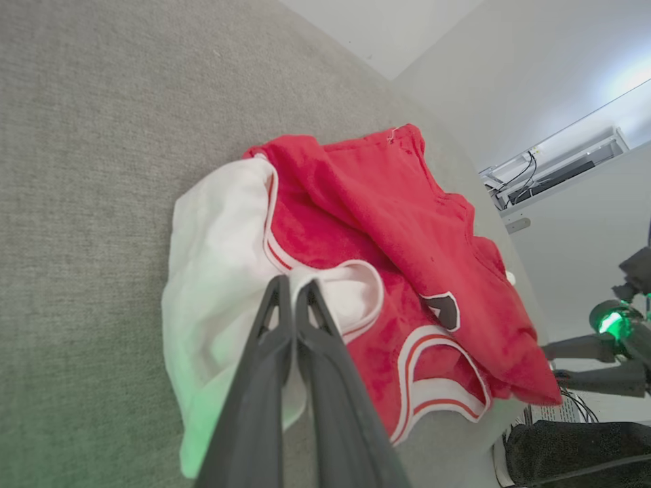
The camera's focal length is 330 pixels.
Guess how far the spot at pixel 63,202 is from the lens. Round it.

Somewhere near 12 cm.

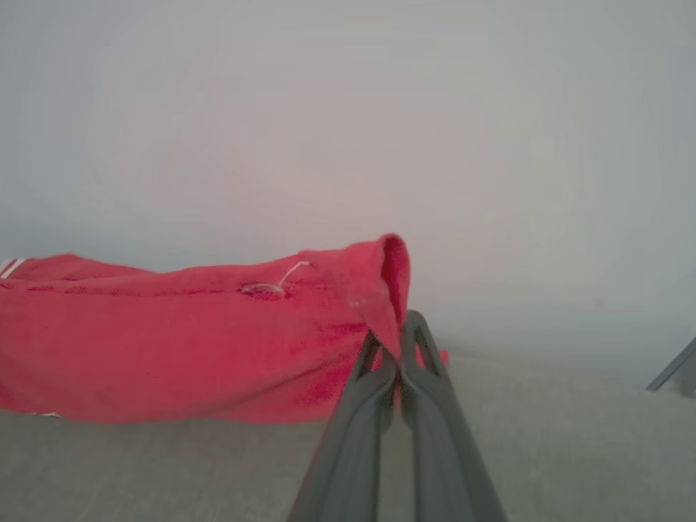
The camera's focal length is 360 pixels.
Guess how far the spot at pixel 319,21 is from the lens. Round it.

Somewhere near 22 cm.

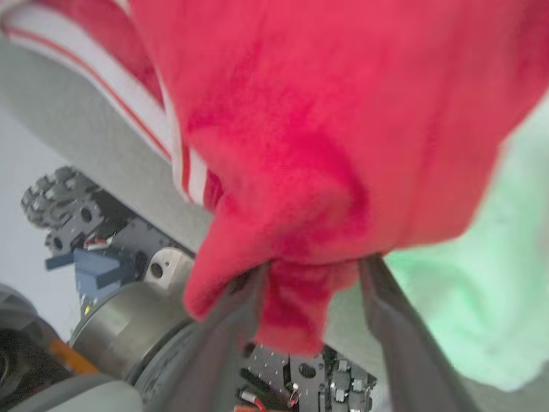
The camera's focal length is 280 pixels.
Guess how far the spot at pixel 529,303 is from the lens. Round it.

Somewhere near 10 cm.

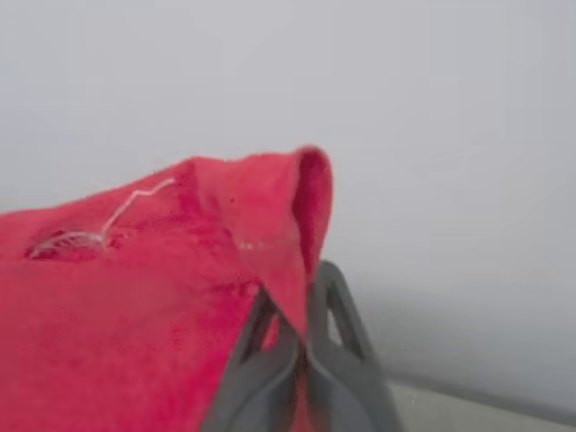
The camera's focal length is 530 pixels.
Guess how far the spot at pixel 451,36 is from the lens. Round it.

Somewhere near 26 cm.

